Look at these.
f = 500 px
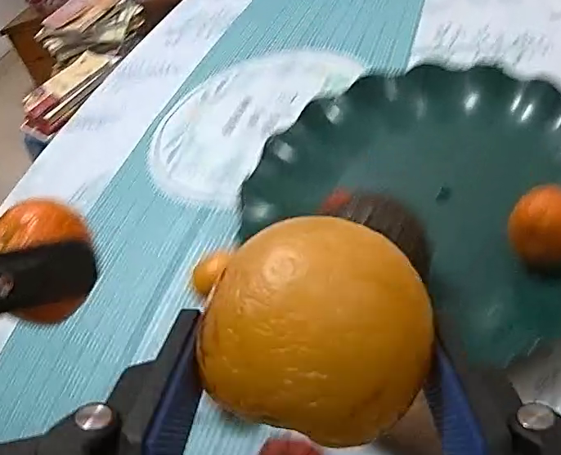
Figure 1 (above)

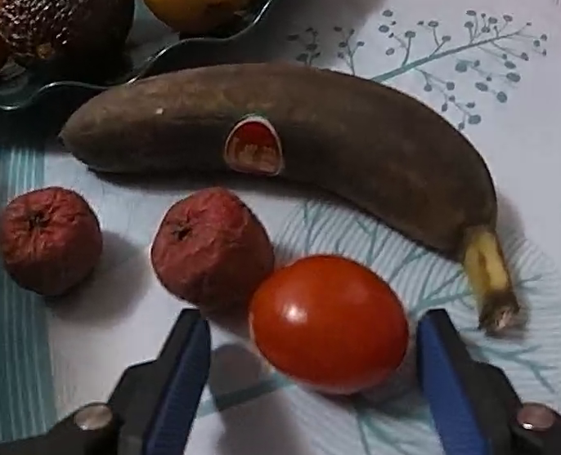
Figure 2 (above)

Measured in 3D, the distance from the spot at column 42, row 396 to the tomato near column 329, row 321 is 8.9 cm.
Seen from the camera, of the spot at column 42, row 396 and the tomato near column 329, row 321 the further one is the spot at column 42, row 396.
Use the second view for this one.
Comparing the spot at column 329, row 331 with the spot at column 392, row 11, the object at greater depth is the spot at column 392, row 11.
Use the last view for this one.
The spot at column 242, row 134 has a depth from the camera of 14.2 cm.
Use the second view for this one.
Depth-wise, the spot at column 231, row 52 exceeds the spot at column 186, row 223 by 7.8 cm.
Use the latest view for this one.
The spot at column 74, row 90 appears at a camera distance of 16.7 cm.
